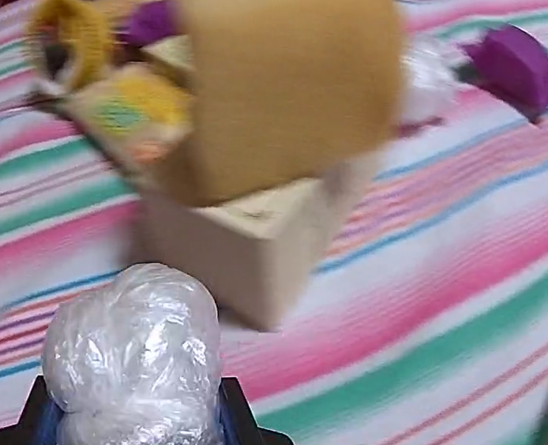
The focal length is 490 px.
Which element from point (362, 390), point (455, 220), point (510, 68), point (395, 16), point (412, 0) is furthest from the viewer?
point (412, 0)

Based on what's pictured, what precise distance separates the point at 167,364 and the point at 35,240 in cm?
12.6

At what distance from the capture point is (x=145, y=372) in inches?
3.95

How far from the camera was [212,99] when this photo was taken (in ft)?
0.39

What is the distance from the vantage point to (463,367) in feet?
0.51

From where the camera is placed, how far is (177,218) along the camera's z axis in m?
0.15

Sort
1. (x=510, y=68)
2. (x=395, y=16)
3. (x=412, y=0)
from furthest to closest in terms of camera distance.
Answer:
(x=412, y=0) > (x=510, y=68) > (x=395, y=16)

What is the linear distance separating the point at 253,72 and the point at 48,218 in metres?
0.14

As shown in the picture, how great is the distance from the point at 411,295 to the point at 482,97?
14.3 cm

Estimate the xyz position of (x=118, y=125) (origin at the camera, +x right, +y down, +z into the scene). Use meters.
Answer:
(-0.073, -0.047, 0.221)

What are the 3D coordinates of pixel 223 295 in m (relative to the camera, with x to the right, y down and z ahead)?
(-0.017, 0.025, 0.164)

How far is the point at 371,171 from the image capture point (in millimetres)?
208

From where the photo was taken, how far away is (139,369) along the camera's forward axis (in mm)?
100

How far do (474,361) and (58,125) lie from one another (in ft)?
0.78

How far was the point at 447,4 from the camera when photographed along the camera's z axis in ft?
1.10

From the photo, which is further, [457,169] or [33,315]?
[457,169]

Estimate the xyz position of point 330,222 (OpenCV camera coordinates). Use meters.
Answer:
(0.021, 0.000, 0.176)

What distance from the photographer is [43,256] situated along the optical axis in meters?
0.19

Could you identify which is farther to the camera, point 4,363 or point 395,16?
point 4,363

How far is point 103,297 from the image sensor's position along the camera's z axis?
11.1 cm

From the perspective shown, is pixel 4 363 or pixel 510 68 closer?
pixel 4 363

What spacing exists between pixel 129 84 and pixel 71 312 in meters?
0.17
